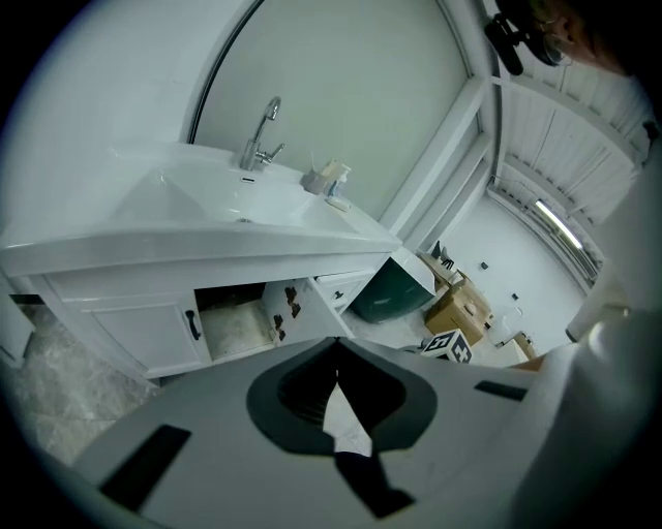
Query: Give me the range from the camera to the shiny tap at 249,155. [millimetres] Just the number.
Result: 439
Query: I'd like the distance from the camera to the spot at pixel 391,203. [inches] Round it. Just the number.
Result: 57
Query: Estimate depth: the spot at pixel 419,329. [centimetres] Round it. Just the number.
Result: 155
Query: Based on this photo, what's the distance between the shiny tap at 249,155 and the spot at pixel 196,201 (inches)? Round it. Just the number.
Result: 9
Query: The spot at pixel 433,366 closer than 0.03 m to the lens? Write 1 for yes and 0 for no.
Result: 0
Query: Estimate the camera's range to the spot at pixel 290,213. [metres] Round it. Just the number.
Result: 0.62
